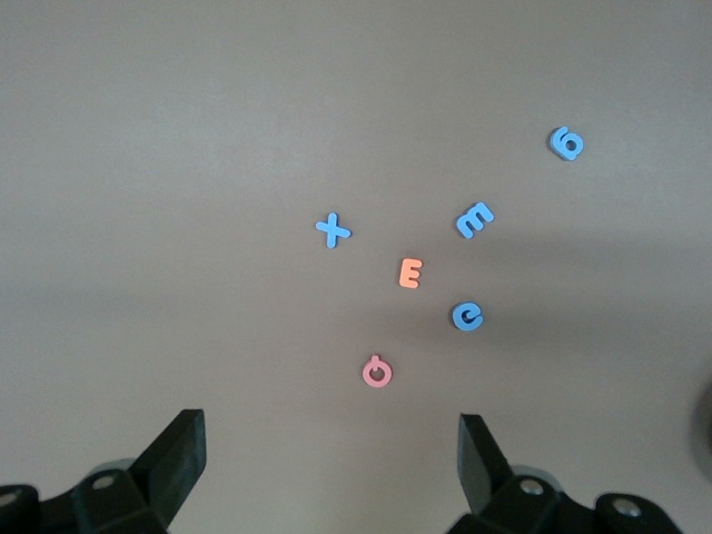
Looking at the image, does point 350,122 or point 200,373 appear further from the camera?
point 200,373

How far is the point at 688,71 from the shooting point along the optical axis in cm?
43.4

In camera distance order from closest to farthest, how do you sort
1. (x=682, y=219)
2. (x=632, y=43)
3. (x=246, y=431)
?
(x=632, y=43), (x=682, y=219), (x=246, y=431)

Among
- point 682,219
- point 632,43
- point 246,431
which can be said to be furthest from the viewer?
point 246,431

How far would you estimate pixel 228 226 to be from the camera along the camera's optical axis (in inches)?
18.97

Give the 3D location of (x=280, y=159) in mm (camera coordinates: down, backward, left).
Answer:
(-121, -466, 85)

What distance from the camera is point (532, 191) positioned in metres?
0.462

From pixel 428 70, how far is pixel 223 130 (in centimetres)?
22.6

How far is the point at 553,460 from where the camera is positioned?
52.1 cm

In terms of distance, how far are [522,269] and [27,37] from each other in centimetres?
58.5

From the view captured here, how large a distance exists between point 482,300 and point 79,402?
506 mm

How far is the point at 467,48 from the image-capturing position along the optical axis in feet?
1.436

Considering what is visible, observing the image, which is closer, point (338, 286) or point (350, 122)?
point (350, 122)

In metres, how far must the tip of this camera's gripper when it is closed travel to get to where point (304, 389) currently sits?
0.365

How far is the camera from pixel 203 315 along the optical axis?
50.3 cm

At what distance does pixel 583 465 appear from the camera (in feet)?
1.709

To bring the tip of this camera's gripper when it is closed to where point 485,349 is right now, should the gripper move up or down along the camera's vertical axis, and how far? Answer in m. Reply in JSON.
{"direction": "down", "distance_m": 0.028}

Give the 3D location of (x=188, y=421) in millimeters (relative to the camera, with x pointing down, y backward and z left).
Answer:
(49, -139, 56)

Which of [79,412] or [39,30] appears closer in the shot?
[39,30]

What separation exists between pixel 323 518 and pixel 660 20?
0.676 m

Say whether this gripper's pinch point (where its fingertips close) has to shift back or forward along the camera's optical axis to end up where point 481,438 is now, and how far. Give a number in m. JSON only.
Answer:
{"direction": "back", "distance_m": 0.034}

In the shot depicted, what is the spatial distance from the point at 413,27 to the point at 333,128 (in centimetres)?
12.9

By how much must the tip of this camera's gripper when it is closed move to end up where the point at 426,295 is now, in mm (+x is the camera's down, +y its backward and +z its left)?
(-36, -324, -86)

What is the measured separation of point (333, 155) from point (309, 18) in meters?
0.139

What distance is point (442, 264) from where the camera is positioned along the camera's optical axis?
0.481 metres

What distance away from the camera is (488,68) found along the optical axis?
17.34 inches

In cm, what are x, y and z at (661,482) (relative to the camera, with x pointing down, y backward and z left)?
(25.6, -52.1, -36.8)
